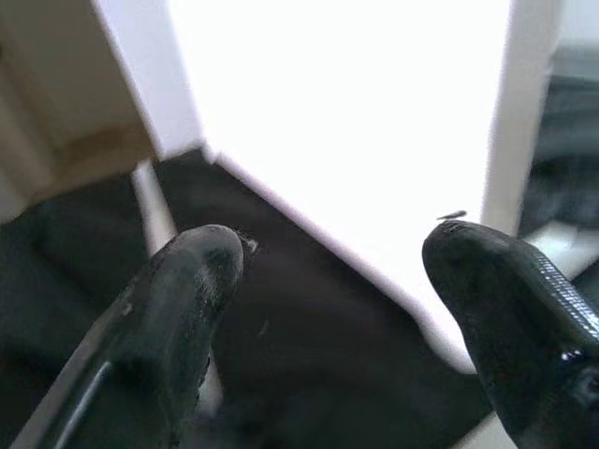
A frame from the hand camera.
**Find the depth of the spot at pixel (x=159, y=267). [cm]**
7.2

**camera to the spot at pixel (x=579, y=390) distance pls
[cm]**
5.6

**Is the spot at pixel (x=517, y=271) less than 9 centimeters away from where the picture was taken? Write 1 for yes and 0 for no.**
1

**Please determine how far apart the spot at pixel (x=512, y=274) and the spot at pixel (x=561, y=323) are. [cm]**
1.2

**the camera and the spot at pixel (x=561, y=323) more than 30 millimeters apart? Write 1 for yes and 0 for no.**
1

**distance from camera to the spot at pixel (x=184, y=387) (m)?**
0.067

